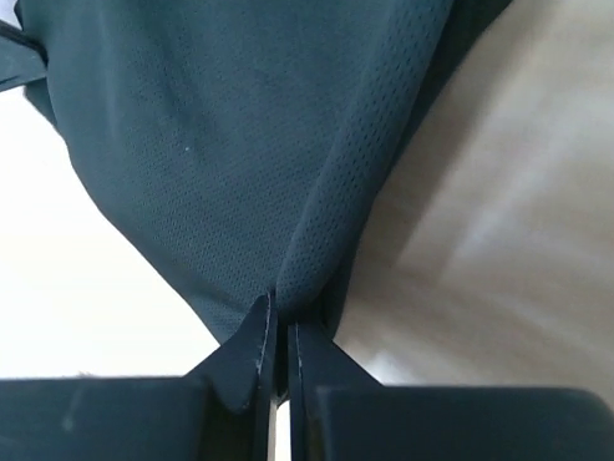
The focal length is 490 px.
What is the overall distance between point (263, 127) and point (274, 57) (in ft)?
0.07

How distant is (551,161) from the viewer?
10.3cm

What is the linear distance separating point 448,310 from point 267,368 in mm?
54

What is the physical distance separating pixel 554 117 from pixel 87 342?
295mm

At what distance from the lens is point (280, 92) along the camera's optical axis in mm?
149

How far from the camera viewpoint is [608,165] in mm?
96

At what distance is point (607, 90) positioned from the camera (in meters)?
0.09

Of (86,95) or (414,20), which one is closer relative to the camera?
(414,20)

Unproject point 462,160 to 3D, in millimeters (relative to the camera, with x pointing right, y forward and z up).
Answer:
(36, 116, 16)

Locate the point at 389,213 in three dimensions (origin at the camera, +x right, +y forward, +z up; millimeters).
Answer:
(22, 132, 4)

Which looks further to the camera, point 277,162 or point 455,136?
point 277,162

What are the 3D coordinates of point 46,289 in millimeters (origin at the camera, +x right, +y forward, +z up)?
(-188, 344, -43)

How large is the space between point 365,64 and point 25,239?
0.33 m

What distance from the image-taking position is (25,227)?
1.158 feet

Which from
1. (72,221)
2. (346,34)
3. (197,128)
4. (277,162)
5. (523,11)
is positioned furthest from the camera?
(72,221)

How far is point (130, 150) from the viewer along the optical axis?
0.637 feet

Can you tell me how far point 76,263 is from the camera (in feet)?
0.97

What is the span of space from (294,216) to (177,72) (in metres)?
0.07

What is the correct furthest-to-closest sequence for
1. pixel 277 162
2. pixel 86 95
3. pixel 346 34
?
pixel 86 95 > pixel 277 162 > pixel 346 34

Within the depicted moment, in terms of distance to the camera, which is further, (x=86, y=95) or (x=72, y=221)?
(x=72, y=221)

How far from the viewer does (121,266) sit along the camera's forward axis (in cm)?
25.2

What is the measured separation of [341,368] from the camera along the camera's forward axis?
3.49 inches

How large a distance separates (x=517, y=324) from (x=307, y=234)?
57mm
